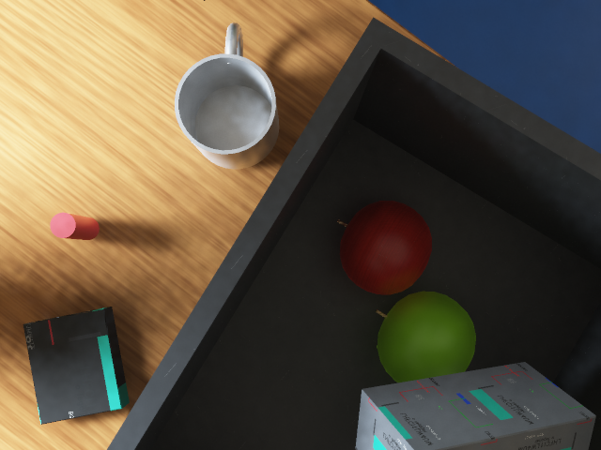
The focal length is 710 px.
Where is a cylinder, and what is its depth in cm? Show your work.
Location: (74, 227)
Opposite edges: (73, 239), (75, 214)
Apparent size = sqrt((75 - 73)^2 + (239 - 214)^2) = 25 px
Actual size: about 2.0 cm
Depth = focal length * actual size / apparent size = 710 * 2.0 / 25 = 56.8 cm
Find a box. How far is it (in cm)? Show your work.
Location: (76, 365)
Opposite edges: (67, 315), (85, 416)
Apparent size = sqrt((85 - 67)^2 + (416 - 315)^2) = 103 px
Actual size: about 8.7 cm
Depth = focal length * actual size / apparent size = 710 * 8.7 / 103 = 60.0 cm
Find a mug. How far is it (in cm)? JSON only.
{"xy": [228, 107], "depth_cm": 63.8}
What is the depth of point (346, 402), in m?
0.627
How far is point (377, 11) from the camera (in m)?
0.647
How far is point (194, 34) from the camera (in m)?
0.646
